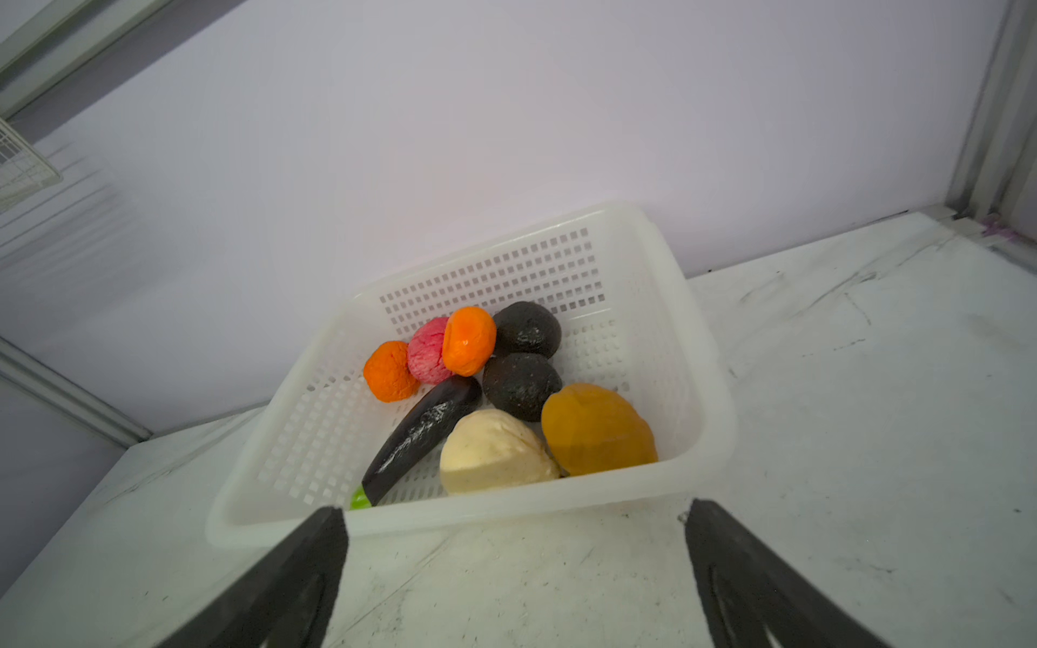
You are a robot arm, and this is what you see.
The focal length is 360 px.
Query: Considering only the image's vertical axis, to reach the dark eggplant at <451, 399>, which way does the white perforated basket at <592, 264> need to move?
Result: down
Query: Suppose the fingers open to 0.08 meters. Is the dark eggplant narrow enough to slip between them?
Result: yep
